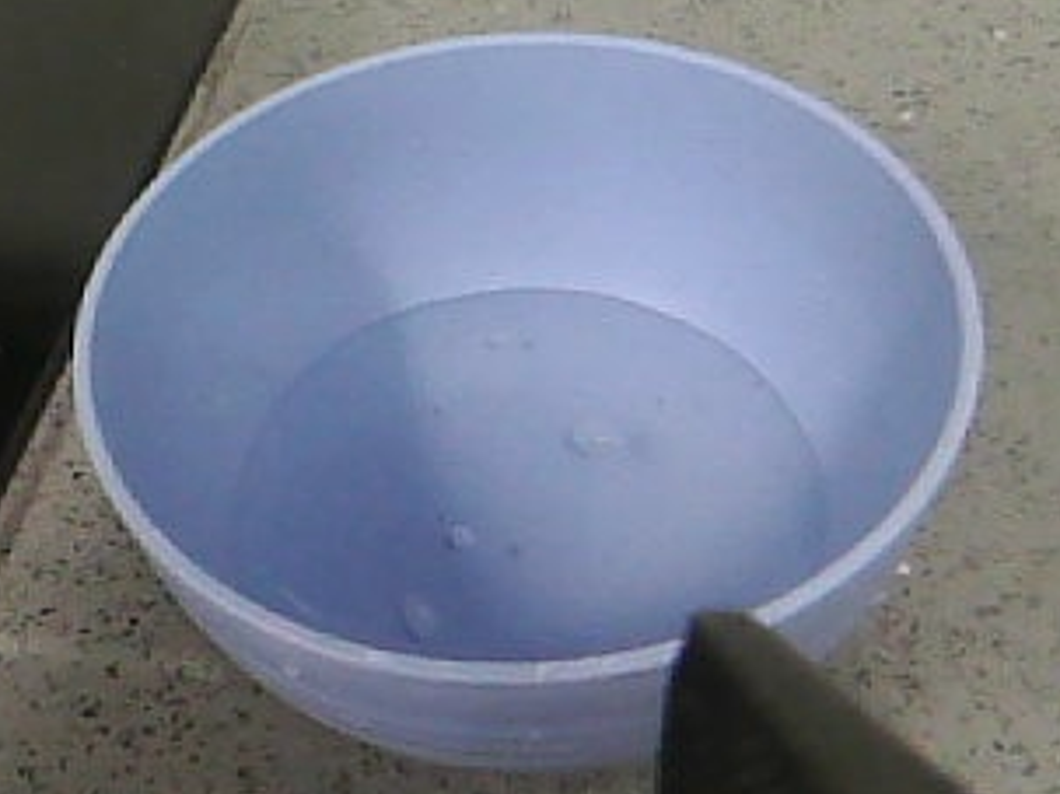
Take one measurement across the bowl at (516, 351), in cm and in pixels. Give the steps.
Real size ≈ 14.3 cm
Edge pixels: (175, 596), (901, 161)
Apparent size = sqrt((901 - 175)^2 + (596 - 161)^2) = 846 px
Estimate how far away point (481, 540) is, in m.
0.329
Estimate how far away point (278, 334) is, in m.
0.345
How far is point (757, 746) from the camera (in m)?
0.096
